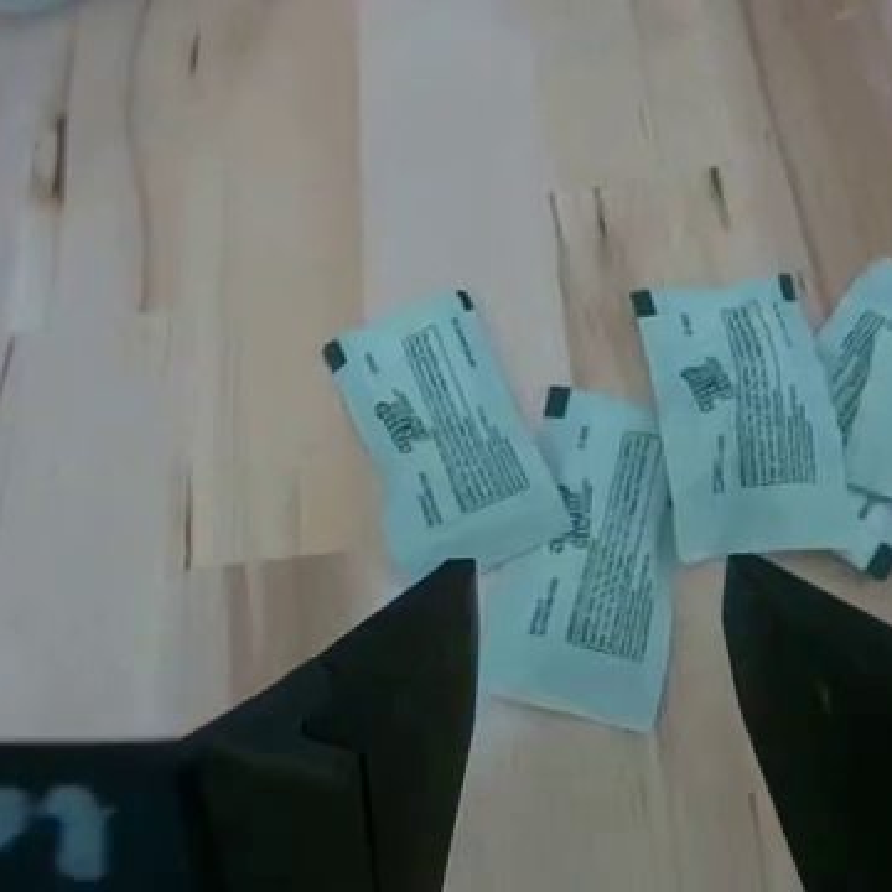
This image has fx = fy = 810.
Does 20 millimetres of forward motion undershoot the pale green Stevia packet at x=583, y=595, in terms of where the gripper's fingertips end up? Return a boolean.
true

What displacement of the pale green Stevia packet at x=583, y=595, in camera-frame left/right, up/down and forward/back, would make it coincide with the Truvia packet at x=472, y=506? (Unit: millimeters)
left 21, then up 16, then forward 8

